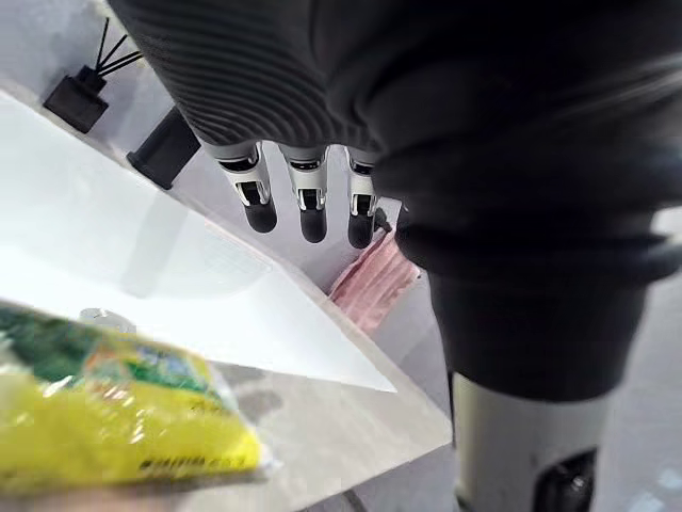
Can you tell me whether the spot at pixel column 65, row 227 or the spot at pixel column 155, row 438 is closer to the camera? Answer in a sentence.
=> Checking the spot at pixel column 65, row 227 against the spot at pixel column 155, row 438, the one with less depth is the spot at pixel column 155, row 438.
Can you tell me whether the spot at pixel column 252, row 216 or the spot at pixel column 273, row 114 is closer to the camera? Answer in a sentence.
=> Checking the spot at pixel column 252, row 216 against the spot at pixel column 273, row 114, the one with less depth is the spot at pixel column 273, row 114.
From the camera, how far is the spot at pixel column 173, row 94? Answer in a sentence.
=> In this image, the depth of the spot at pixel column 173, row 94 is roughly 0.080 meters.
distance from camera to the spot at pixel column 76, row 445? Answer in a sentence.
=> Relative to the camera, the spot at pixel column 76, row 445 sits at a depth of 0.071 meters.
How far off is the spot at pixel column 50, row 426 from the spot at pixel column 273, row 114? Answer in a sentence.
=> The distance from the spot at pixel column 273, row 114 to the spot at pixel column 50, row 426 is 0.085 meters.
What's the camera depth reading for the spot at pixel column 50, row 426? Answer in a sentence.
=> Looking through the camera, the spot at pixel column 50, row 426 is about 0.067 meters away.
